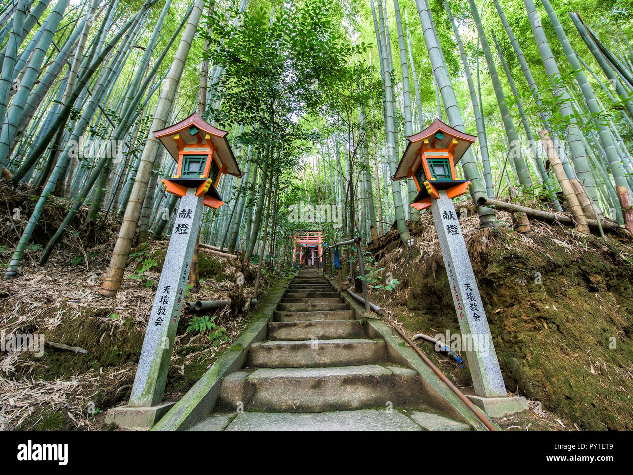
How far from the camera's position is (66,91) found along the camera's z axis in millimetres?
3974

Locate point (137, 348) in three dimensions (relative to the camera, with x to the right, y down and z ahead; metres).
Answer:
(-1.74, 1.08, 2.22)

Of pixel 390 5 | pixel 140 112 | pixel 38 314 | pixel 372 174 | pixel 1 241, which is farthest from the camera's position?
pixel 390 5

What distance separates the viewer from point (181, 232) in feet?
7.20

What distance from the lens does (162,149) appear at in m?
4.15

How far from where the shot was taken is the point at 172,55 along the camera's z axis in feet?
24.5

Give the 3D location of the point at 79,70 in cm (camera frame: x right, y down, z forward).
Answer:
(-472, -332, 454)

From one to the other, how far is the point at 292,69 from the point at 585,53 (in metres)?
8.65

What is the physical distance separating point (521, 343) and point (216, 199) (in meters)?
3.33

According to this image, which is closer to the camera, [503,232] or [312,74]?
[503,232]

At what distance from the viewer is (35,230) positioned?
3427 millimetres

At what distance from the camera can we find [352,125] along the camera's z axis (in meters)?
6.32

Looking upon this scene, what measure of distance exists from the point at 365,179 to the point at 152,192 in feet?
18.7

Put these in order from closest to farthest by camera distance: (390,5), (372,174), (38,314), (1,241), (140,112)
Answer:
(38,314) → (1,241) → (140,112) → (372,174) → (390,5)

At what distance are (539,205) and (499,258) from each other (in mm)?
1480

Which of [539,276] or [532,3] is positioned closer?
[539,276]

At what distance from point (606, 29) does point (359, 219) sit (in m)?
7.63

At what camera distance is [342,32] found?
8.24 meters

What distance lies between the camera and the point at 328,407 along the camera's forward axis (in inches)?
79.1

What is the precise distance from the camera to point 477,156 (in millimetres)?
14160

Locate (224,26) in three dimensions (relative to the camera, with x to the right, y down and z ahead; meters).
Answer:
(-1.33, -3.03, 3.29)

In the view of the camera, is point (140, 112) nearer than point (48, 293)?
No

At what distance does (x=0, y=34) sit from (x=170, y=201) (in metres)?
3.00
